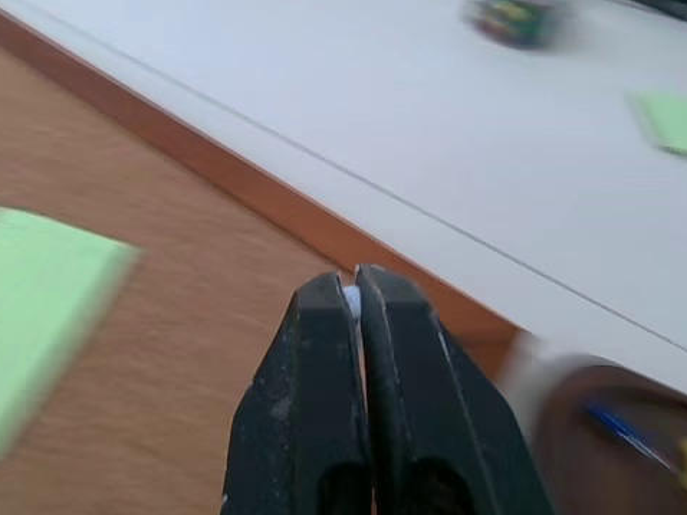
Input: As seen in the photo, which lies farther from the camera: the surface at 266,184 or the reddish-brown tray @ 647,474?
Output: the surface at 266,184
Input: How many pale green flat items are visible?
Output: Two
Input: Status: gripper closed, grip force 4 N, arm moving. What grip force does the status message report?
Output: 4 N
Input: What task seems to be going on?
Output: Moving a small pale object with the gripper
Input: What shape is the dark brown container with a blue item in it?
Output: Round
